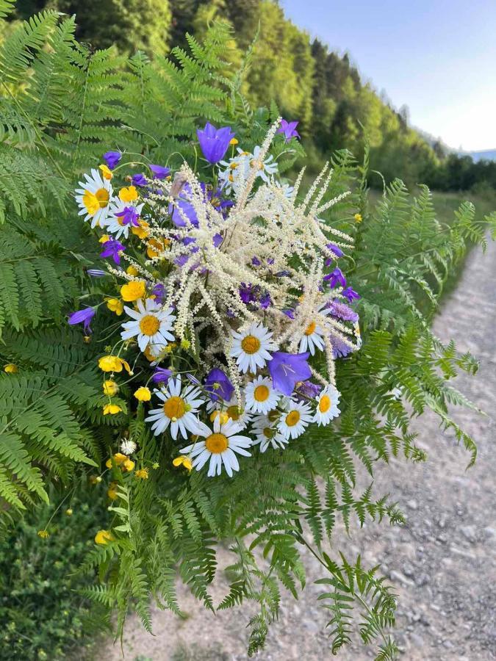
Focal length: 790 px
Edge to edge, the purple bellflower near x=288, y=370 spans 35 mm.
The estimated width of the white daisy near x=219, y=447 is 46 mm.
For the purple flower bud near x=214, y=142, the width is 32 mm.
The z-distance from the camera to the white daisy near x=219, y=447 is 603 mm.
